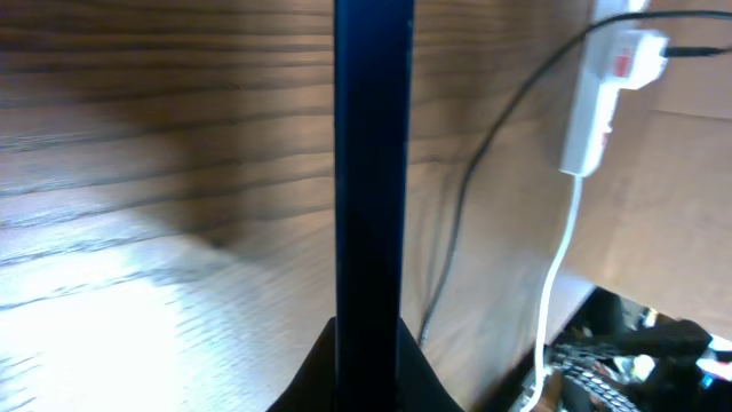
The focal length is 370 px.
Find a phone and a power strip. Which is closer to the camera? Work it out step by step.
Phone: at (372, 160), depth ≈ 5.5 cm
Power strip: at (601, 97), depth ≈ 37.1 cm
Depths: 5.5 < 37.1
Answer: phone
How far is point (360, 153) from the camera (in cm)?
5.4
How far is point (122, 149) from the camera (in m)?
0.119
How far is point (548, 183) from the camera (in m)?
0.411
